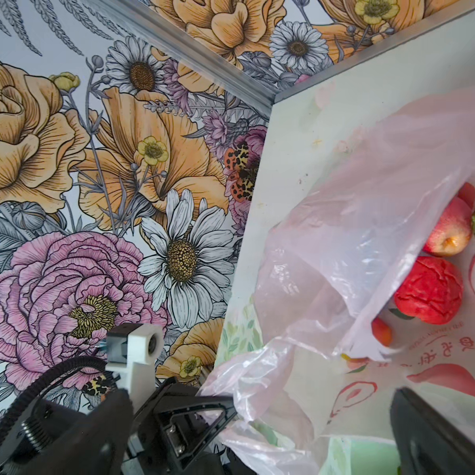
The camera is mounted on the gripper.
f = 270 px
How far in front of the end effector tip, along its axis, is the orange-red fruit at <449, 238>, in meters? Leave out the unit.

0.191

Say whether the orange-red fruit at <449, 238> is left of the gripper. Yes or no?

no

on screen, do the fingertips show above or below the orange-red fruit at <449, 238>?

below

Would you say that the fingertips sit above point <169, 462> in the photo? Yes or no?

yes

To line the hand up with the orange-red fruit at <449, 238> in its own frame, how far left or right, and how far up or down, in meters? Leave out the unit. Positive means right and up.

(0.201, -0.026)

